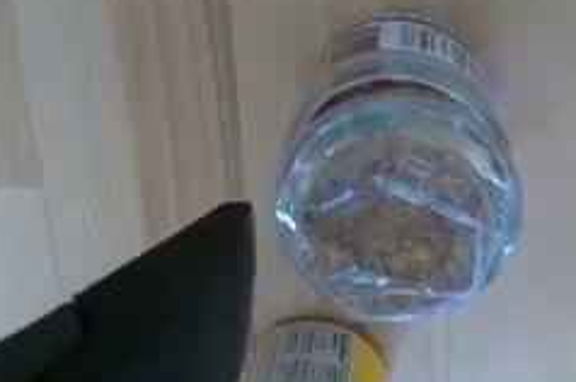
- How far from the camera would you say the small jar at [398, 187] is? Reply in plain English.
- The z-distance from the camera to the small jar at [398, 187] is 11.6 centimeters.
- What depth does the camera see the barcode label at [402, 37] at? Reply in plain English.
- The distance from the camera to the barcode label at [402, 37] is 15.4 centimeters.
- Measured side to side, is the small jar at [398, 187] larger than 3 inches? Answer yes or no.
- No
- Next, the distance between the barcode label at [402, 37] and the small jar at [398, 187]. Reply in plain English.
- The vector from the barcode label at [402, 37] to the small jar at [398, 187] has a length of 4.6 centimeters.
